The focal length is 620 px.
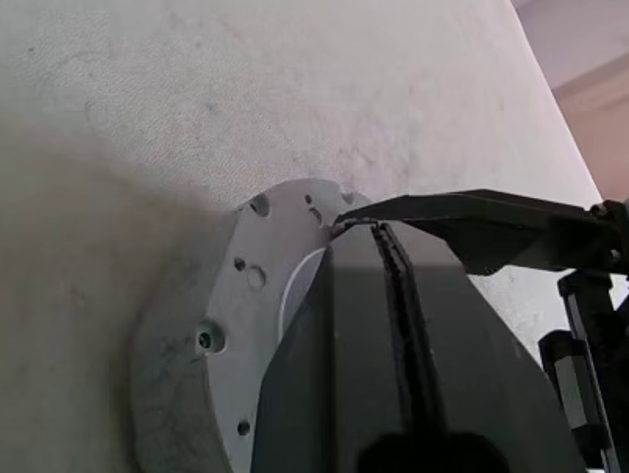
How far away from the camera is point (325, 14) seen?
0.270 metres

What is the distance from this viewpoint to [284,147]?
0.690 ft

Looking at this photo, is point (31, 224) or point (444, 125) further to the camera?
point (444, 125)

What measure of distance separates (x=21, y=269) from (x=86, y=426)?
0.114ft

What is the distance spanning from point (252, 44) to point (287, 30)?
0.095 feet

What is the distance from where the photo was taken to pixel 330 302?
71mm

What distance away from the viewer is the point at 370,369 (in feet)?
0.210

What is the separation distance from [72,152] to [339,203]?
7.2 cm

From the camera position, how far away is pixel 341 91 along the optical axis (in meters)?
0.255

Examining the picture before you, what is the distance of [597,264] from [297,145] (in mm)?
104

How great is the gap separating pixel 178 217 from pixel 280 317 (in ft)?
0.146

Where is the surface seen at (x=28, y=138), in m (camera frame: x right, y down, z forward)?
(-0.065, -0.022, 0.137)

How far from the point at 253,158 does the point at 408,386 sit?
140 mm

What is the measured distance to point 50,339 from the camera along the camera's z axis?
125 mm

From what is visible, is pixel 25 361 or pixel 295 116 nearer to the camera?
pixel 25 361

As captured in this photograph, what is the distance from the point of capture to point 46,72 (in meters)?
0.147

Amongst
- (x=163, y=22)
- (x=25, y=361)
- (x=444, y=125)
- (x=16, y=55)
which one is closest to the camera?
(x=25, y=361)

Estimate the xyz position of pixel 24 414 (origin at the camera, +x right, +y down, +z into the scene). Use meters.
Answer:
(-0.054, 0.033, 0.116)

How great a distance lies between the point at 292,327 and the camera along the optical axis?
0.074 metres

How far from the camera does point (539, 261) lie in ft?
0.574

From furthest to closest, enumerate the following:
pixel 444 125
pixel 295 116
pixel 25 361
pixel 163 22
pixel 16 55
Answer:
pixel 444 125, pixel 295 116, pixel 163 22, pixel 16 55, pixel 25 361

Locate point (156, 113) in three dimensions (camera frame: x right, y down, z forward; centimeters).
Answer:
(-4.4, -3.5, 17.0)

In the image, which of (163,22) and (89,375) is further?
(163,22)
